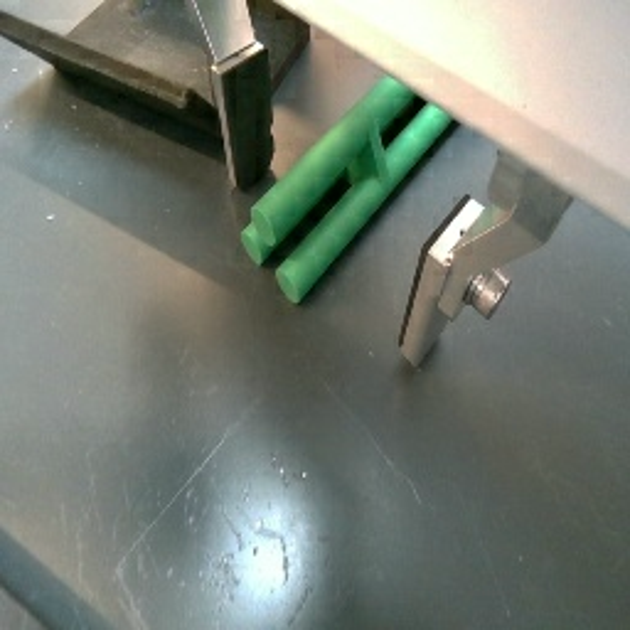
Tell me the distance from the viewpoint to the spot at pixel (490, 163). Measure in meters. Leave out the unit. 0.174
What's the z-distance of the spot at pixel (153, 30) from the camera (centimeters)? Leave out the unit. 21.1
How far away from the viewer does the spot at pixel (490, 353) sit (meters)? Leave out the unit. 0.136
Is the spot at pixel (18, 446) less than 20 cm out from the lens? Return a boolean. true
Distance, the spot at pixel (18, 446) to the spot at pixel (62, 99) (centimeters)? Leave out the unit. 14.2
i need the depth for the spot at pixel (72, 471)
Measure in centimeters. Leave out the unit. 12.1
